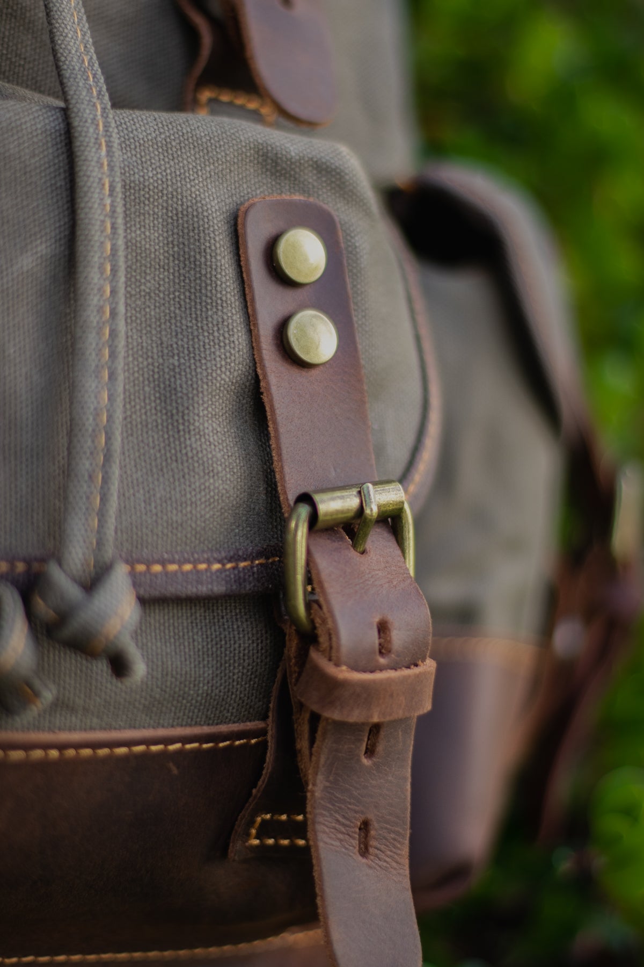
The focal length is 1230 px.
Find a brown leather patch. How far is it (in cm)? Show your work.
Location: (293, 389)
Edge pixels: (279, 197), (328, 484)
Size in pixels = sqrt((328 - 279)^2 + (484 - 197)^2) = 291 px
True size ≈ 8.1 cm
Depth = focal length * true size / size in pixels = 1230 * 8.1 / 291 = 34.2 cm
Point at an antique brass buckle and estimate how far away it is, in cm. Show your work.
Location: (340, 516)
Edge pixels: (284, 579), (400, 484)
Size in pixels = sqrt((400 - 284)^2 + (579 - 484)^2) = 150 px
True size ≈ 4.0 cm
Depth = focal length * true size / size in pixels = 1230 * 4.0 / 150 = 32.8 cm
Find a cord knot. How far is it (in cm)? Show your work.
Location: (93, 616)
Edge pixels: (42, 575), (145, 667)
Size in pixels = sqrt((145 - 42)^2 + (667 - 575)^2) = 138 px
True size ≈ 3.4 cm
Depth = focal length * true size / size in pixels = 1230 * 3.4 / 138 = 30.3 cm
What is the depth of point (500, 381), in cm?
45.3
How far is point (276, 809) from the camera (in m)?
0.349
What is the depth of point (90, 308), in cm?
31.5
